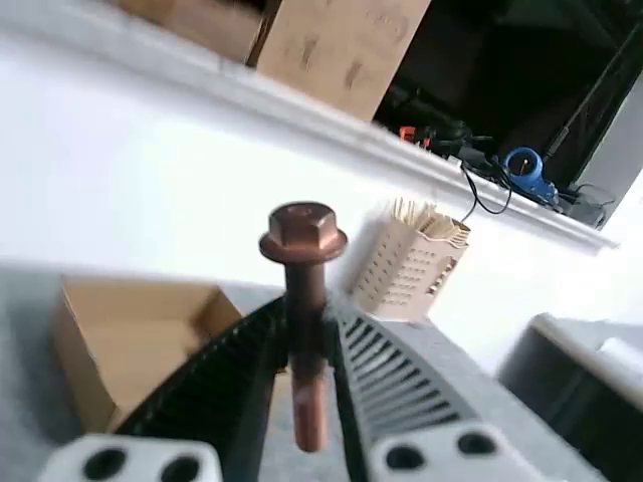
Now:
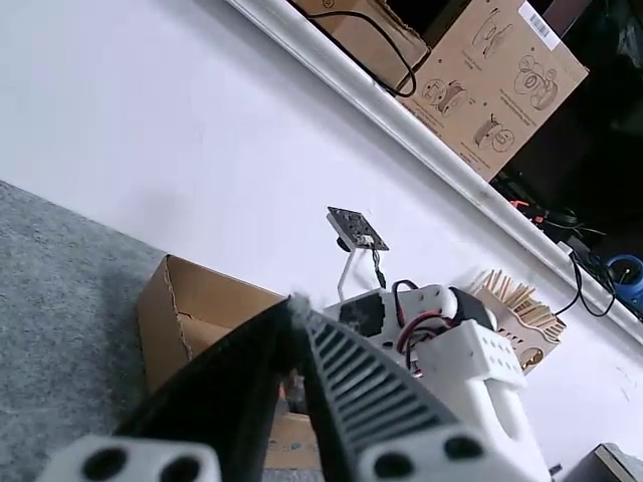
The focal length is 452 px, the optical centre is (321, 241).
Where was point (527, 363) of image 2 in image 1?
[445, 269]
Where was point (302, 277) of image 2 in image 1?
[219, 256]
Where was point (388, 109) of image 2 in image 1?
[242, 87]
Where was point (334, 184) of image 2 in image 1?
[219, 164]
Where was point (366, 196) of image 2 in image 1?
[254, 167]
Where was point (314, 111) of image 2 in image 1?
[175, 103]
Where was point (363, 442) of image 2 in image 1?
on the gripper
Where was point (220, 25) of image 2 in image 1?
[49, 47]
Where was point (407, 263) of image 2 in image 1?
hidden
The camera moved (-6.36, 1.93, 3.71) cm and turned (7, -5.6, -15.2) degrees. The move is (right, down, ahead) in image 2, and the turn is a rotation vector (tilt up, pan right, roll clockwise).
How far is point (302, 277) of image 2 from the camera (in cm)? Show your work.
Match in image 1: (219, 256)
Lens distortion: small
Corrected for the turn = (219, 256) rotated by (-7, 5.6, 15.2) degrees = (256, 289)
Shift in x = 256 - 302 = -46 px
Pixels from centre = 256 - 321 = -65 px
Depth = (focal length · move right - pixels from centre · move ahead) / shift = (452 · (-6.36) - (-65) · 3.71) / (-46) = (-2874.72 - (-241.15)) / (-46) = -2633.57 / (-46) = 57.3 cm
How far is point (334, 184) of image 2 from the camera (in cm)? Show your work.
Match in image 1: (219, 164)
Lens distortion: small
Corrected for the turn = (219, 164) rotated by (-7, 5.6, 15.2) degrees = (281, 203)
Shift in x = 281 - 334 = -53 px
Pixels from centre = 281 - 321 = -40 px
Depth = (focal length · move right - pixels from centre · move ahead) / shift = (452 · (-6.36) - (-40) · 3.71) / (-53) = (-2874.72 - (-148.4)) / (-53) = -2726.32 / (-53) = 51.4 cm
